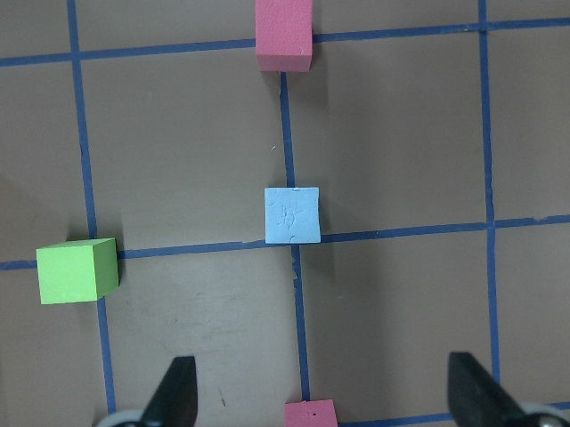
The gap between the jaw tips and the pink cube at [305, 414] is about thirty-seven centimetres.
Ignoring sideways offset, the block at [77, 270] is ahead of the fingertips along the gripper's axis by twenty-seven centimetres.
Measured against the claw, the block at [77, 270] lies left.
